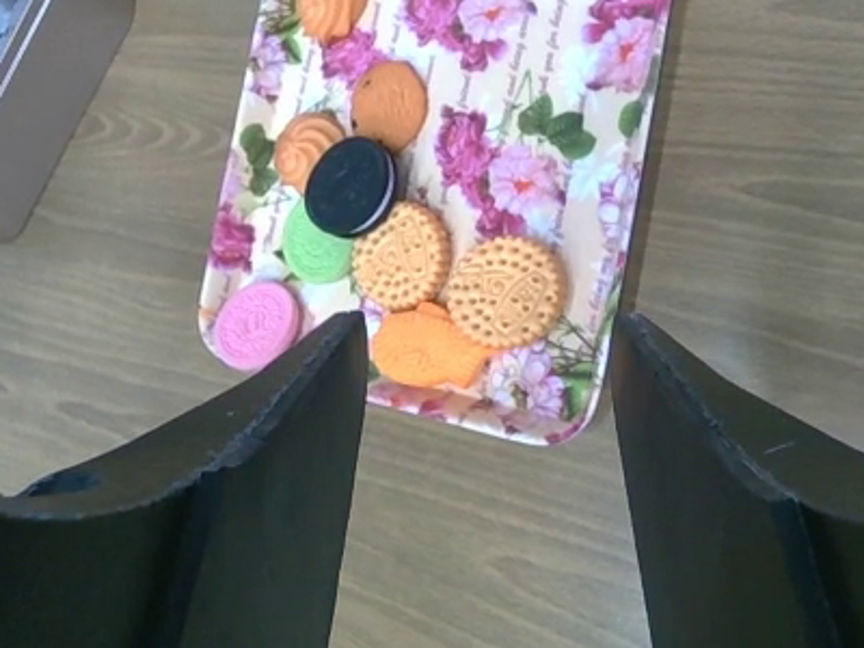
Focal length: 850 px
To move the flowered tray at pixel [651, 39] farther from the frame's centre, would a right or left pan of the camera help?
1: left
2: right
1
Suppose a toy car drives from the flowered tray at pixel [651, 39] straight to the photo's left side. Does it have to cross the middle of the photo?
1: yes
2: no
1
